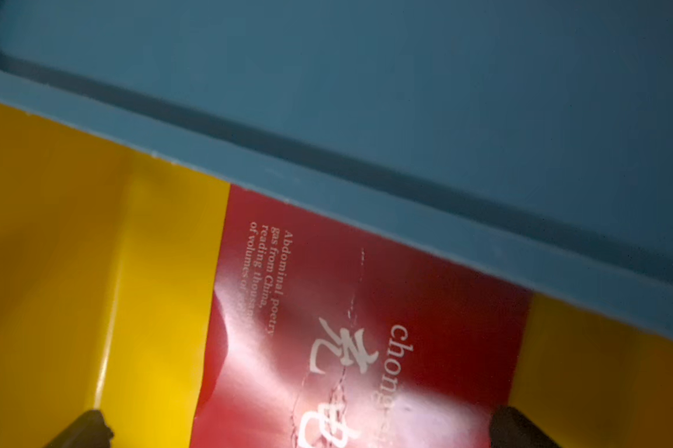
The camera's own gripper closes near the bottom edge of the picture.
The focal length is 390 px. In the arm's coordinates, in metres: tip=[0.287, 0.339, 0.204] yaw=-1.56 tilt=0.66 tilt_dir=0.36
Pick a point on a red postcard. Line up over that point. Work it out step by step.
Red postcard: pixel (360, 383)
Going straight down, the gripper lands at: (325, 388)
Error right in the image: about 0.013 m
Error up in the image: about 0.003 m
Image right, in the arm's axes = (cos(yaw), sin(yaw)) = (cos(-1.56), sin(-1.56)) = (0.011, -1.000)
Image up, in the arm's axes = (-sin(yaw), cos(yaw)) = (1.000, 0.011)
Move = error right * image right + error up * image up = 0.013 * (0.011, -1.000) + 0.003 * (1.000, 0.011) = (0.003, -0.013) m
Target = tip + move = (0.287, 0.339) + (0.003, -0.013) = (0.290, 0.326) m
Distance to move = sqrt(0.003^2 + (-0.013)^2) = 0.013 m
Lined up before moving (within 0.02 m)? 0.013 < 0.02, so yes
